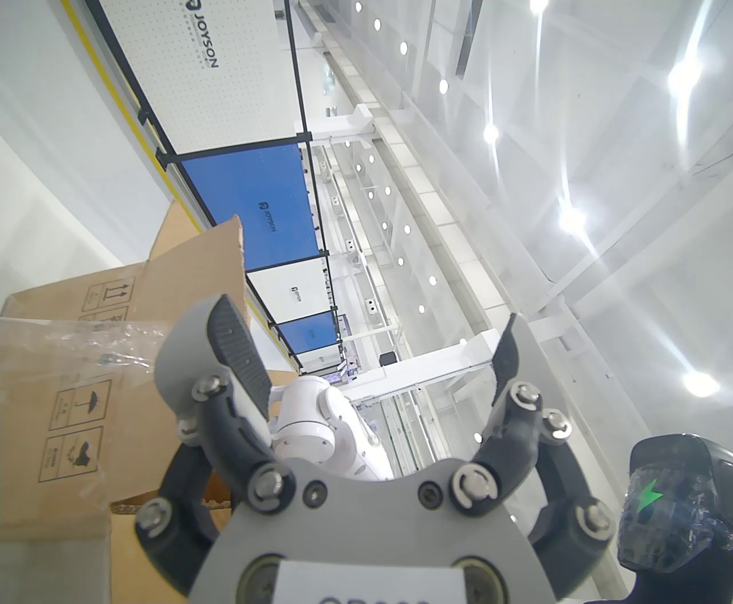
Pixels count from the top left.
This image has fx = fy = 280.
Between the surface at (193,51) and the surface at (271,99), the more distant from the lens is the surface at (271,99).
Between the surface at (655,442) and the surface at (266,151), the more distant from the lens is the surface at (266,151).
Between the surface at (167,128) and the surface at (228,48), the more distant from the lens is the surface at (167,128).
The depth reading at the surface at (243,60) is 169 cm.
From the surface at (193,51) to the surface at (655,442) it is 267 cm.
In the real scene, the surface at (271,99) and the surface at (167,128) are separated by 78 cm, point to point.
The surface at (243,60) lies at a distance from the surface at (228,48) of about 10 cm.
